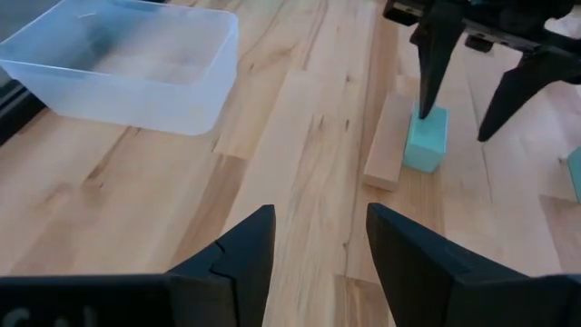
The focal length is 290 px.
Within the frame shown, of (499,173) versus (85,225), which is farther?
(499,173)

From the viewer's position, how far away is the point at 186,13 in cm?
30.9

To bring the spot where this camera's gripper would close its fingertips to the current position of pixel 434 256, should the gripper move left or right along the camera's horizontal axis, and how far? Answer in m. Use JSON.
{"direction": "right", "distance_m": 0.021}

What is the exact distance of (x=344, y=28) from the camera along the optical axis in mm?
429

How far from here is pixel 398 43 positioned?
0.412 m

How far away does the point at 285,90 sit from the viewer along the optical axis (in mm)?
338

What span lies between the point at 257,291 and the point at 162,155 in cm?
22.9

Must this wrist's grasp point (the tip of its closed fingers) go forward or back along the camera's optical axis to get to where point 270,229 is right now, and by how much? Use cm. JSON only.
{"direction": "back", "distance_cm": 1.9}

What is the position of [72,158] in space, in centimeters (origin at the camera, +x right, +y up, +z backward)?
(-20.2, 0.8, -26.5)

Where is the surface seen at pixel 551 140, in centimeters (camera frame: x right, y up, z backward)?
(27.6, 2.8, -31.1)

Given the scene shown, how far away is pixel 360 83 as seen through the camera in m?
0.353

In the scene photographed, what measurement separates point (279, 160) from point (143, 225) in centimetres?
12.6

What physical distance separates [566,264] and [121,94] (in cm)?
38.9

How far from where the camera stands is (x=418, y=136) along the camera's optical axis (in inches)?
10.37

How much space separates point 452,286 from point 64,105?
0.345m

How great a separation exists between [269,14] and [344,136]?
0.866ft

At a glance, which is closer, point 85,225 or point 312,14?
point 85,225

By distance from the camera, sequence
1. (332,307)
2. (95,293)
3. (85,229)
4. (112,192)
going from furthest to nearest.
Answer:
(112,192) → (85,229) → (332,307) → (95,293)

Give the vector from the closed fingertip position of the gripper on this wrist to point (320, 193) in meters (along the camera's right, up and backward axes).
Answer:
(0.013, -0.004, -0.147)

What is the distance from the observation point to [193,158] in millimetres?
273

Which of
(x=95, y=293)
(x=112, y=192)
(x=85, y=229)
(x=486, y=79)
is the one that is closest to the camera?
(x=95, y=293)

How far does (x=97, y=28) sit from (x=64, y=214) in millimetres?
225

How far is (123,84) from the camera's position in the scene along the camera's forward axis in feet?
0.783

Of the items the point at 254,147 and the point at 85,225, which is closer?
the point at 85,225

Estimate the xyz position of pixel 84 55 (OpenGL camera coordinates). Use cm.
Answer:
(-23.6, 12.6, -32.9)

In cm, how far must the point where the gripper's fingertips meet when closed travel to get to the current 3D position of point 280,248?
12.5

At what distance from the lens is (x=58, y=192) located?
24.4 centimetres
